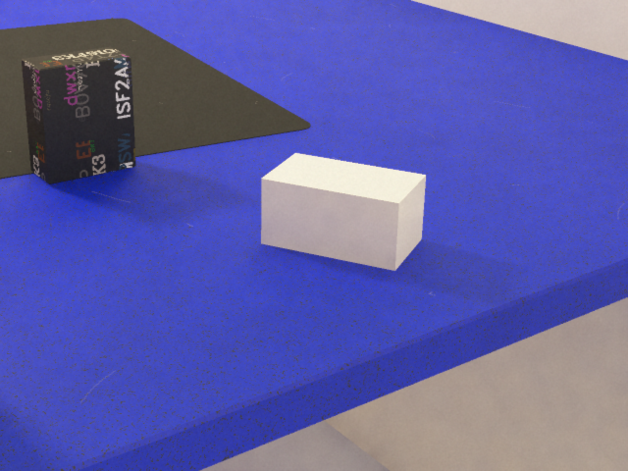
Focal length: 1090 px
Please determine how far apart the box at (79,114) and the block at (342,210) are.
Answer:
219mm
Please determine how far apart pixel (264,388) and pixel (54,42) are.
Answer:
691mm
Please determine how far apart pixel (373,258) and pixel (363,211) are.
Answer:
30mm
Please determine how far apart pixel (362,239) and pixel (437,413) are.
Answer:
893mm
